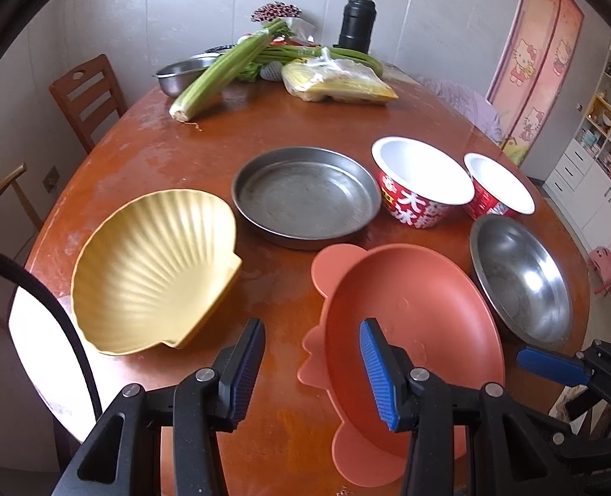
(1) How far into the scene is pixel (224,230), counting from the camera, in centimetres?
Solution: around 19.1 centimetres
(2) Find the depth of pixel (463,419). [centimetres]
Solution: around 5.8 centimetres
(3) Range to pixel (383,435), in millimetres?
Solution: around 109 millimetres
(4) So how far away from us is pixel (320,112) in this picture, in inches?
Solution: around 15.6 inches
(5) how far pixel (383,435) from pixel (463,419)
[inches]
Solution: around 2.7 inches
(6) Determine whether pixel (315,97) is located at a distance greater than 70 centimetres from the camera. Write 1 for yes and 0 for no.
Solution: 0
